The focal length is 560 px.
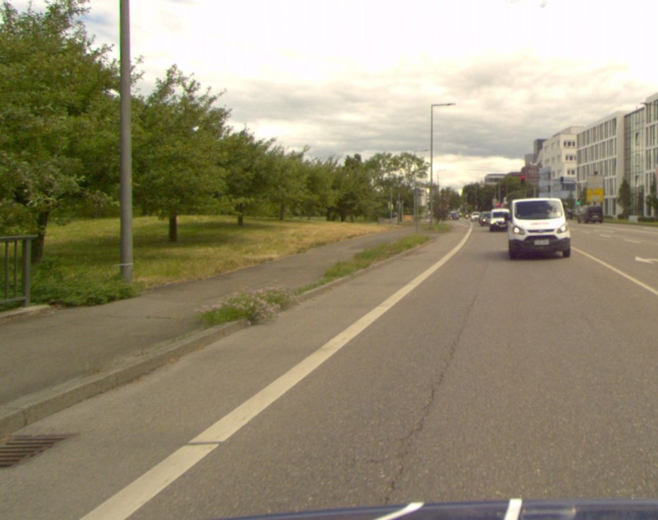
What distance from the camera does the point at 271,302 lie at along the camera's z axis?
9.99m

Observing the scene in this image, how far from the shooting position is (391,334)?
8.08 metres

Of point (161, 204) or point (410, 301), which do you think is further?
point (161, 204)

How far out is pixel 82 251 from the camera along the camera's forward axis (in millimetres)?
24041

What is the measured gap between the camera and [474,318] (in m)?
8.81

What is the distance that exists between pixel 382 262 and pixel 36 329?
33.6 ft

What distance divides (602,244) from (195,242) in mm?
17399

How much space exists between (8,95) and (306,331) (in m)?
7.57

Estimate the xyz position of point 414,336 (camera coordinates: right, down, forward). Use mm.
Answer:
(1197, 1050, 7857)

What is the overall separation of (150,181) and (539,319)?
11.1 metres

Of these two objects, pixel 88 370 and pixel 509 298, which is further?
pixel 509 298

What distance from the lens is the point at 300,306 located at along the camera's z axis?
34.4 ft

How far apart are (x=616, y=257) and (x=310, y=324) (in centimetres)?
1165

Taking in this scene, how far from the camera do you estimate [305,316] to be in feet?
33.4

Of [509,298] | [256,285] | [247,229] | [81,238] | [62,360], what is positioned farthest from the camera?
[247,229]

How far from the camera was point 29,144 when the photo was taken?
10.6 meters

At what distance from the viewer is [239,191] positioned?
78.8ft

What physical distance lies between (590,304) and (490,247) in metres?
16.0

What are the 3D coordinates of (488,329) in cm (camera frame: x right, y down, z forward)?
(226, 102, 786)

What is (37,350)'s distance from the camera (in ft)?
26.4

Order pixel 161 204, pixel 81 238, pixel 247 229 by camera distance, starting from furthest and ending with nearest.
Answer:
pixel 247 229, pixel 81 238, pixel 161 204

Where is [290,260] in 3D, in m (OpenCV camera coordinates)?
(-1.03, -0.01, 20.84)

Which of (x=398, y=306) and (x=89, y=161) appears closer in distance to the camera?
(x=398, y=306)
